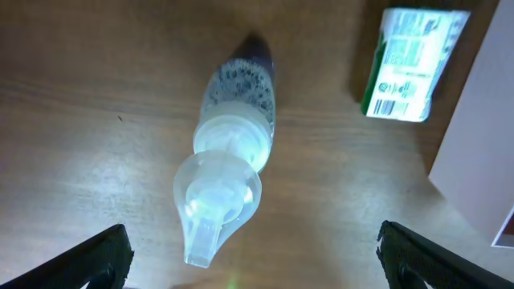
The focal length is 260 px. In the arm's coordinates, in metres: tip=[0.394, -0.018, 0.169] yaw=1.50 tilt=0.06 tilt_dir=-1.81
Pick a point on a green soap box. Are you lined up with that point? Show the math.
Green soap box: at (405, 64)
Where the gripper would land: (257, 213)
Gap right in the picture ~ 0.107 m
Gap up in the picture ~ 0.043 m
Picture right, in the arm's axes = (cos(yaw), sin(yaw)) = (cos(1.50), sin(1.50)) = (0.071, 0.997)
Picture up, in the arm's axes = (-sin(yaw), cos(yaw)) = (-0.997, 0.071)
Move = gap right * picture right + gap up * picture up = 0.107 * (0.071, 0.997) + 0.043 * (-0.997, 0.071) = (-0.035, 0.110) m
Target = tip + move = (0.394, -0.018) + (-0.035, 0.110) = (0.359, 0.092) m
Distance to move = sqrt((-0.035)**2 + 0.110**2) = 0.115 m
Lined up (within 0.02 m)? 0.115 >= 0.02, so no
